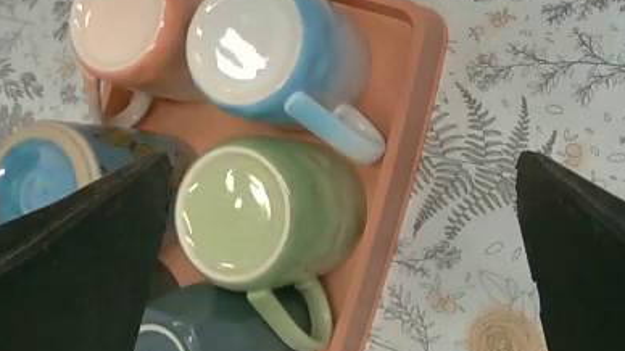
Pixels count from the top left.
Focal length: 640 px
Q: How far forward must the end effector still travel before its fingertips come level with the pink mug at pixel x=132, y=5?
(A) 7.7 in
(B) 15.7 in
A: (A)
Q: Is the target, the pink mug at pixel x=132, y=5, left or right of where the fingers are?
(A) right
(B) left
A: (B)
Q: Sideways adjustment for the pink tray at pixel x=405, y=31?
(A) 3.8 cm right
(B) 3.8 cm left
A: (A)
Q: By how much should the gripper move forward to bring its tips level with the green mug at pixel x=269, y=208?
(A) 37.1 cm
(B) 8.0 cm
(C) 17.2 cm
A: (B)
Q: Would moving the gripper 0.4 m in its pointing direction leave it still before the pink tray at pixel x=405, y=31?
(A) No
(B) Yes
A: (A)
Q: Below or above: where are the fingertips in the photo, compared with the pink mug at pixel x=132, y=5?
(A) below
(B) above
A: (A)
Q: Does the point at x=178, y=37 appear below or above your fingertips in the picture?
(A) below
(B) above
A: (B)
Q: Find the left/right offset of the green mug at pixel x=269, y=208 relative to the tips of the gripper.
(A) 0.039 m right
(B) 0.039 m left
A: (B)
